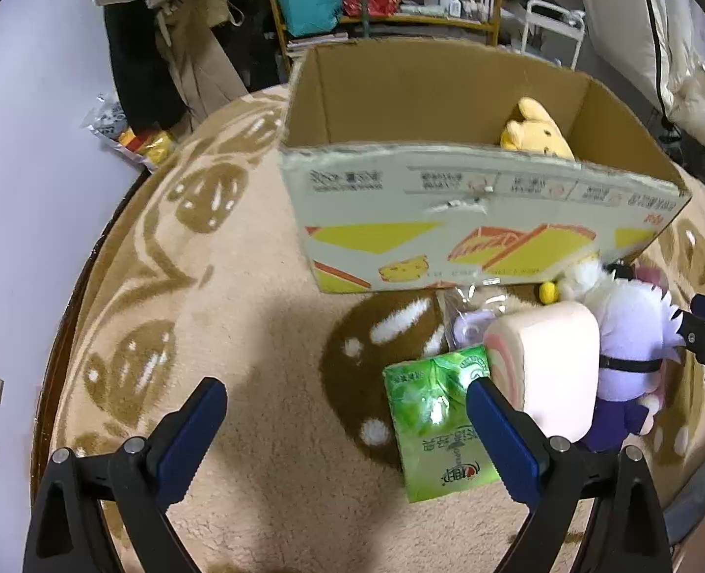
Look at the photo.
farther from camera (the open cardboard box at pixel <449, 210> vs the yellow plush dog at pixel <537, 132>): yellow plush dog
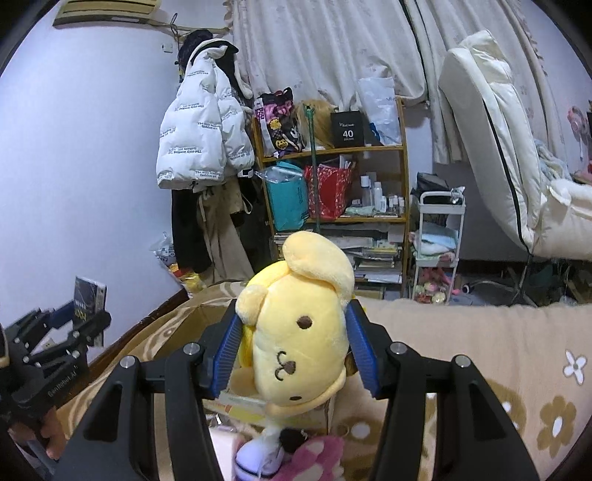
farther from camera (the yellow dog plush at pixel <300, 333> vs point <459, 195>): point <459, 195>
